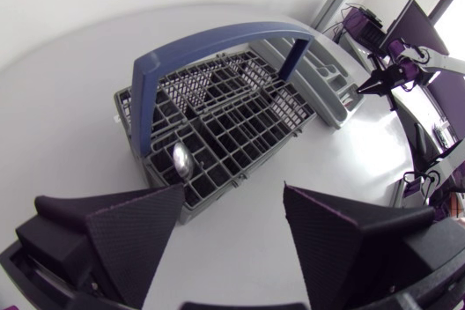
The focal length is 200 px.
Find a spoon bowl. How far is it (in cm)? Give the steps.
Location: (181, 158)
Opposite edges: (174, 144), (191, 177)
Apparent size = √((191 - 174)² + (177 - 144)²) = 37 px
True size ≈ 2.9 cm
Distance = focal length × true size / apparent size = 200 × 2.9 / 37 = 15.7 cm
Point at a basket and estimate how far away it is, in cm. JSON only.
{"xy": [234, 108], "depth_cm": 21.9}
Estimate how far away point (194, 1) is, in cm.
59.0
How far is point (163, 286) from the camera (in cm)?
18.8
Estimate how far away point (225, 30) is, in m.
0.124
